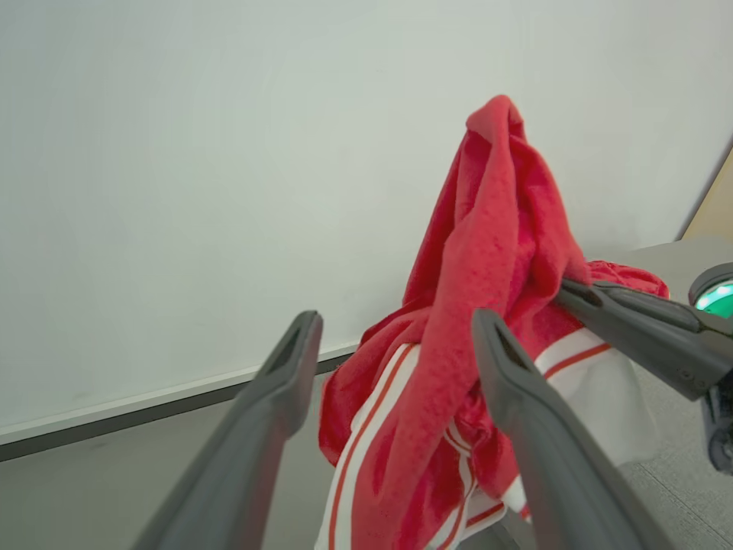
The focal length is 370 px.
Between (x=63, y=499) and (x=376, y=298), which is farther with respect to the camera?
(x=376, y=298)

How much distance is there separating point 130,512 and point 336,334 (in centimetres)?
46.5

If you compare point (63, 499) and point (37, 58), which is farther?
point (63, 499)

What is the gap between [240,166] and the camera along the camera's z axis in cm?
57.3

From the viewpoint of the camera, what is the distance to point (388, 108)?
0.632 meters

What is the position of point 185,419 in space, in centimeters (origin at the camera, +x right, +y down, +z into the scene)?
(-35.0, 28.0, 72.4)

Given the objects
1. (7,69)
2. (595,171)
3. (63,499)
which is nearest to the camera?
(7,69)

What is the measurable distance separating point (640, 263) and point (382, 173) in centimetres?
54.3

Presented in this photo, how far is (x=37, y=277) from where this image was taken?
51.9 centimetres

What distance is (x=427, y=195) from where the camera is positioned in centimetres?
75.7

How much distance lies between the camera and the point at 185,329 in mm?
660

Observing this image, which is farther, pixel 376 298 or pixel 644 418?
pixel 376 298

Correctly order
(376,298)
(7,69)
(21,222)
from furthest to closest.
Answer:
(376,298) > (21,222) > (7,69)

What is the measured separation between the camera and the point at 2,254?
48.7 cm

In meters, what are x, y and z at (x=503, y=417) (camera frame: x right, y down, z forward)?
(0.030, 0.031, 0.079)

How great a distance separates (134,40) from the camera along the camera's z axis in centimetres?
45.0

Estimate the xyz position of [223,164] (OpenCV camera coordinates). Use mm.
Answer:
(-207, -161, 560)

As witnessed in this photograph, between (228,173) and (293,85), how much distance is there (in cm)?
15.8

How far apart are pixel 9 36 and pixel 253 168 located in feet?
0.957

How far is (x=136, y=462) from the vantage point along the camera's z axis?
0.641m

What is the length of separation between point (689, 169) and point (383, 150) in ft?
4.072

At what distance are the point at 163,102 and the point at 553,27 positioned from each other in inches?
27.40

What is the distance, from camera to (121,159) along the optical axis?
500mm
